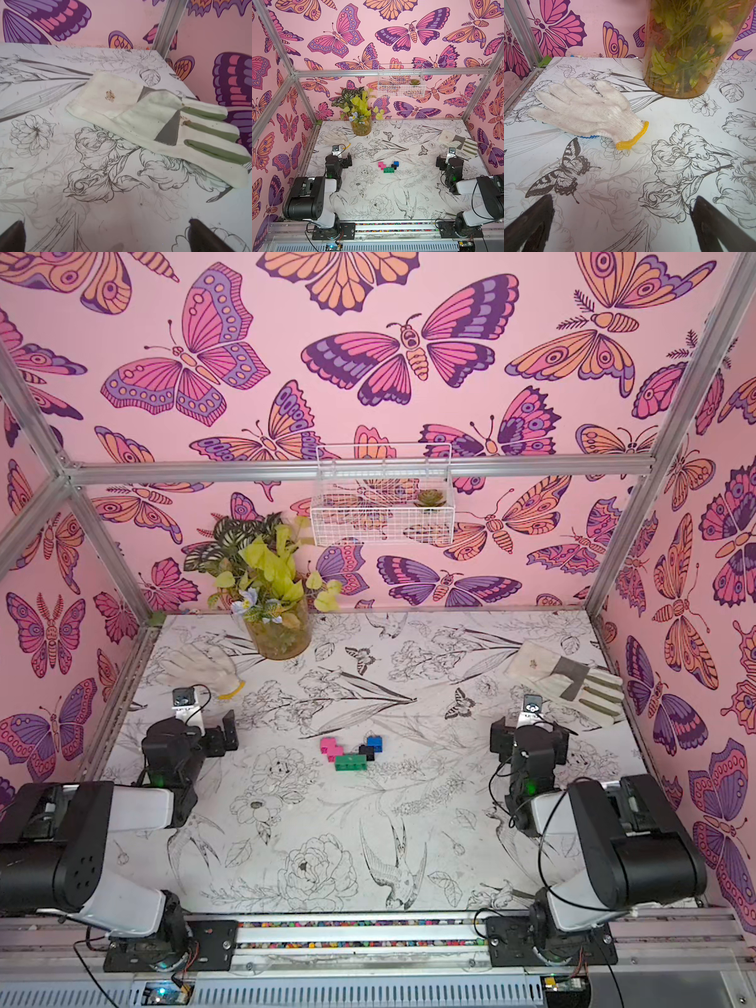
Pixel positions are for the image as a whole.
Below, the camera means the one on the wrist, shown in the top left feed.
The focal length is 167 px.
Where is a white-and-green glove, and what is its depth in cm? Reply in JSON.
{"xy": [155, 124], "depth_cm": 21.6}
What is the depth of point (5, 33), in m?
0.366
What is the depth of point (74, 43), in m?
0.413
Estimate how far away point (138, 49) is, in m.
0.462
